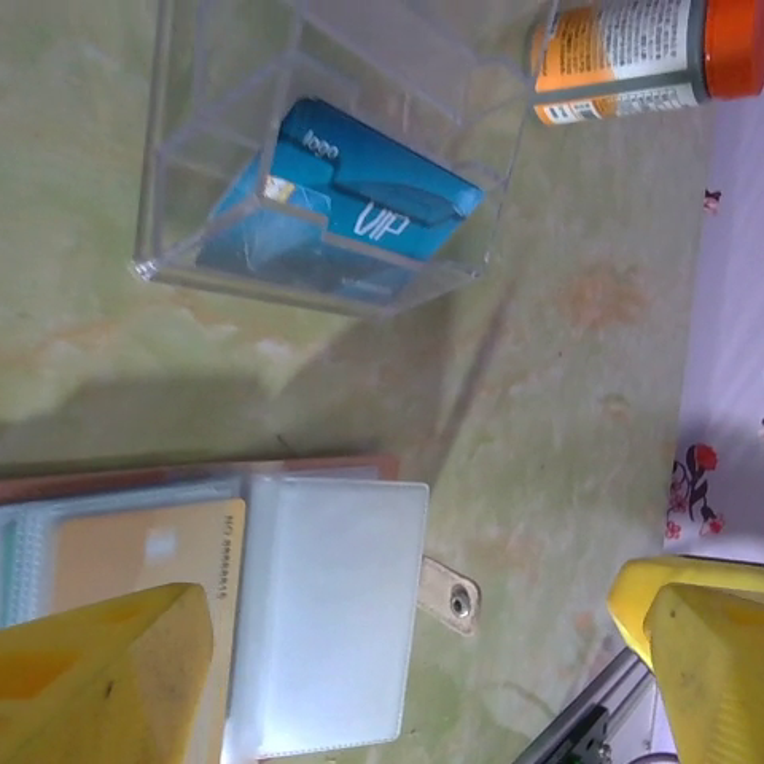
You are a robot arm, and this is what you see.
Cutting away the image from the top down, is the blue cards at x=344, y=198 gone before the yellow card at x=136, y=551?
yes

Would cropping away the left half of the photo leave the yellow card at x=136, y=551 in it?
no

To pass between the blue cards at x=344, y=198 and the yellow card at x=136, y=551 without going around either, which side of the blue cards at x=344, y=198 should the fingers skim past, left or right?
left

